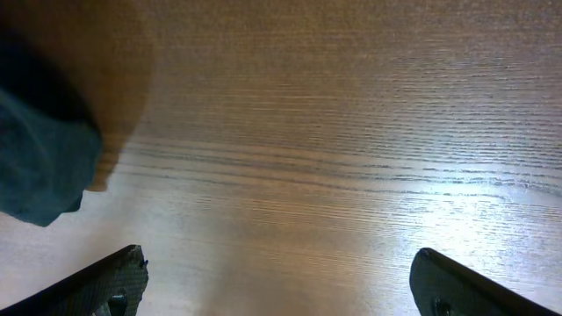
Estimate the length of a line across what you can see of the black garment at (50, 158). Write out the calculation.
Actual size ≈ 13.2 cm
Endpoints: (50, 65), (50, 222)
Apparent size = 222 − 65 = 157 px
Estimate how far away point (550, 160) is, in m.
0.17
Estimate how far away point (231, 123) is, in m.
0.21
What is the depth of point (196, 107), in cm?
20.7
